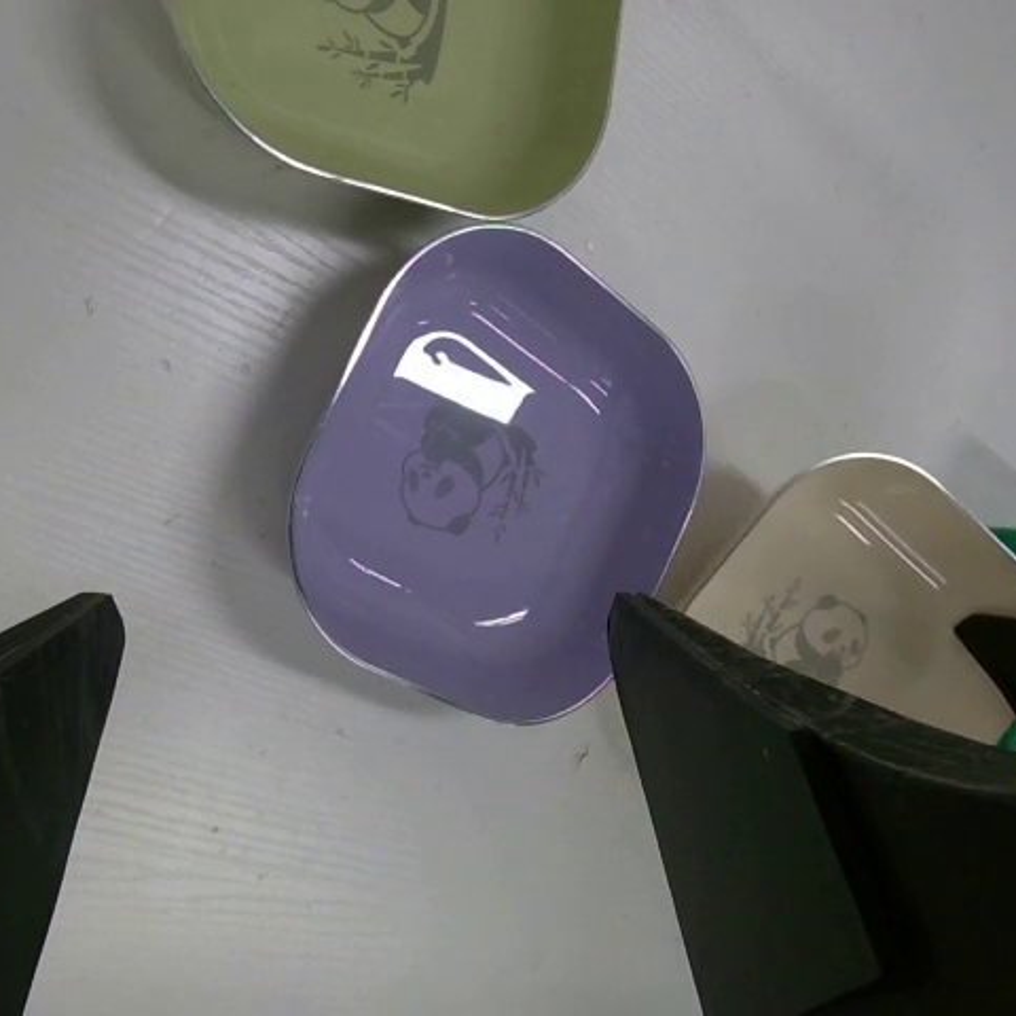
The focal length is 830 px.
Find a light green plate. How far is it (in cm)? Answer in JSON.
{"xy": [464, 106], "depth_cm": 27.2}
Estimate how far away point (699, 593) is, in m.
0.343
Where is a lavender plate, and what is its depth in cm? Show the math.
Location: (502, 475)
Endpoints: (406, 683), (594, 280)
Size in the image = √((594 − 406)² + (683 − 280)²) = 445 px
Actual size ≈ 14.9 cm
Depth = focal length × actual size ÷ size in the image = 830 × 14.9 ÷ 445 = 27.8 cm
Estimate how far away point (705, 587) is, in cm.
34.4
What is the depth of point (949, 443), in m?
0.429
